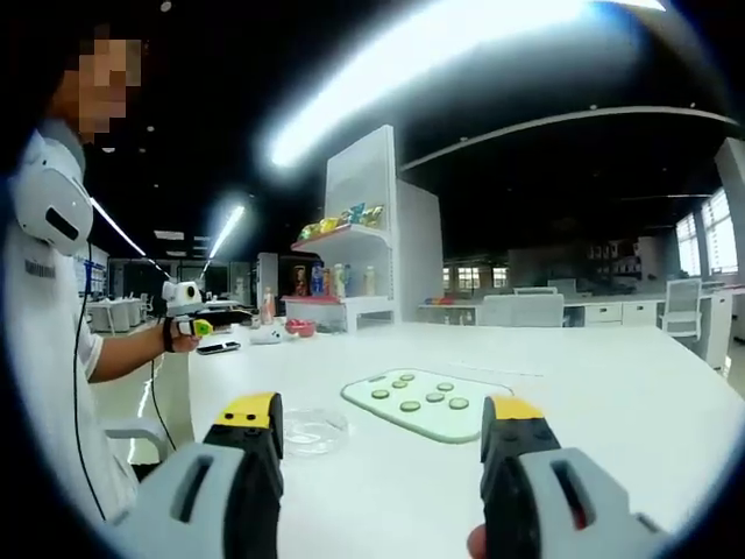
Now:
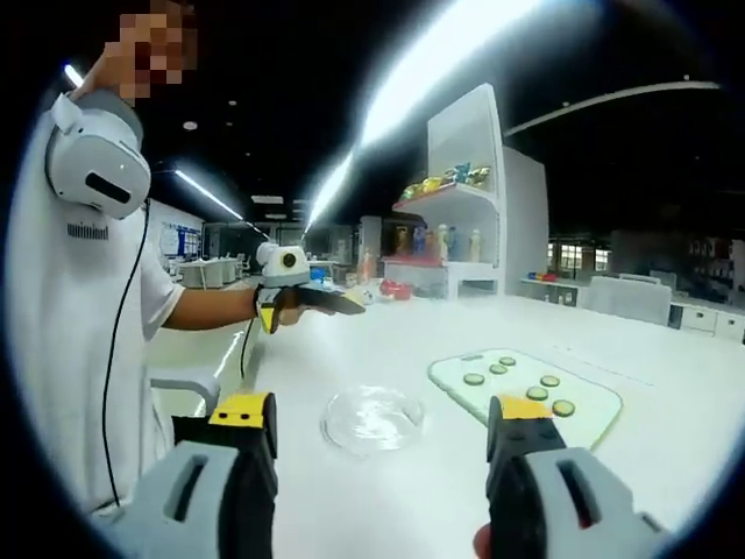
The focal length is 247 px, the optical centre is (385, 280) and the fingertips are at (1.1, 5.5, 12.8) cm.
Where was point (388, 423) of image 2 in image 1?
[315, 432]
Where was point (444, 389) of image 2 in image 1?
[357, 404]
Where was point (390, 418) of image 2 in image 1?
[316, 428]
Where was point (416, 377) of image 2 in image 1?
[331, 398]
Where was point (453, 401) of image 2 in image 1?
[367, 411]
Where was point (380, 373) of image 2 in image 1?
[298, 397]
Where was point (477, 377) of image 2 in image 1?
[383, 392]
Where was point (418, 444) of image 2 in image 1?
[347, 446]
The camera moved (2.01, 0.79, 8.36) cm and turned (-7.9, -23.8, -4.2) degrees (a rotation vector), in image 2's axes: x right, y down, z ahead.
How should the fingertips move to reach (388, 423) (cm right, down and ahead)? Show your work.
In image 1: (315, 432)
Lens distortion: too large to triangulate
Depth by eye: about 23.6 cm
Right of the camera: about 0.3 cm
Down from the camera: about 15.6 cm
Offset = (right, down, depth) - fingertips = (0.3, 15.6, 23.6) - (1.1, 5.5, 12.8) = (-0.8, 10.1, 10.8) cm
Between the fingers? no
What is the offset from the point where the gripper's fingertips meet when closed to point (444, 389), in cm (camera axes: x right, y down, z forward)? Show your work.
In image 1: (357, 404)
Lens distortion: too large to triangulate
Depth by eye: about 30.9 cm
Right of the camera: about 8.1 cm
Down from the camera: about 15.1 cm
Offset = (right, down, depth) - fingertips = (8.1, 15.1, 30.9) - (1.1, 5.5, 12.8) = (7.0, 9.6, 18.1) cm
Between the fingers? no
